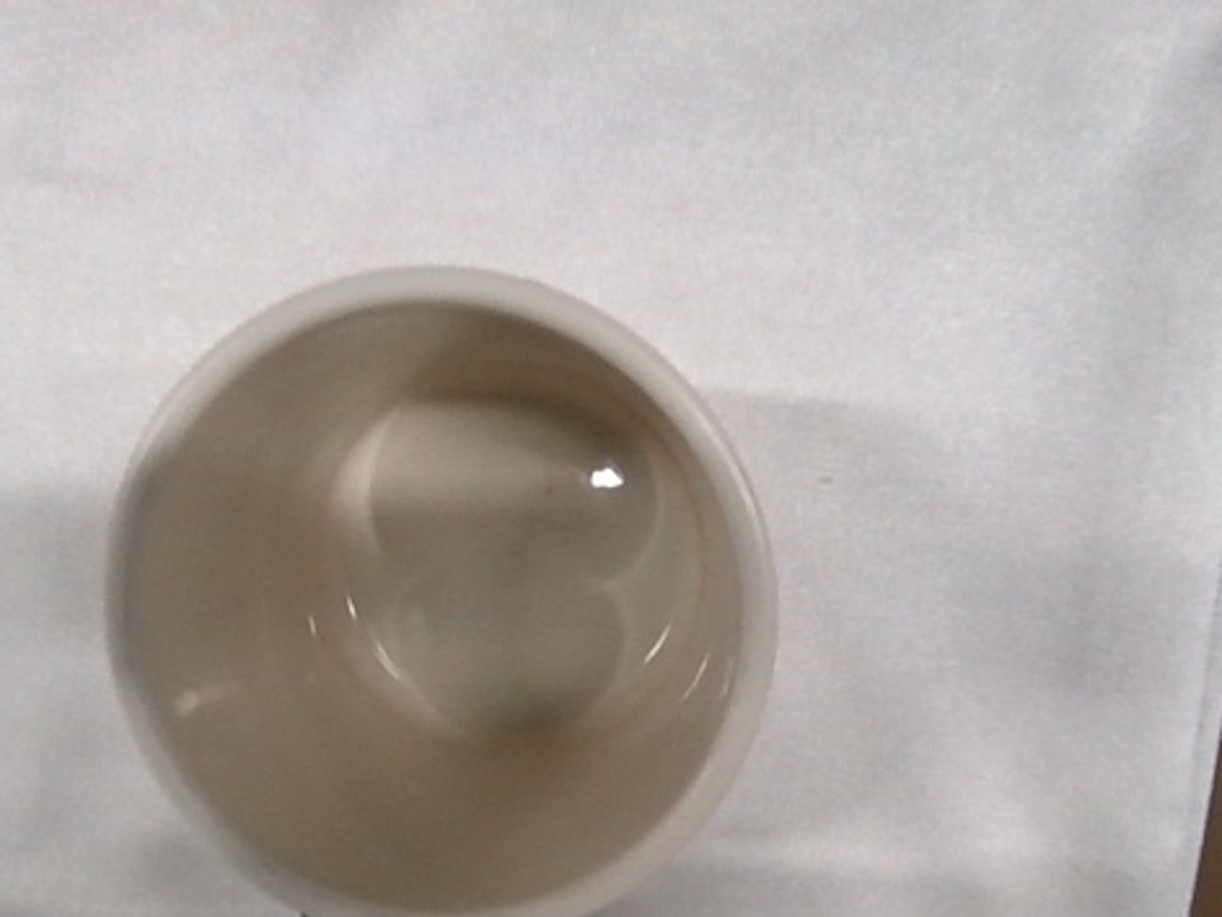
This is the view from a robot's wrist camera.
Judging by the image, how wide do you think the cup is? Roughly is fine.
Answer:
13cm.
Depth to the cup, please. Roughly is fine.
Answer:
22cm.
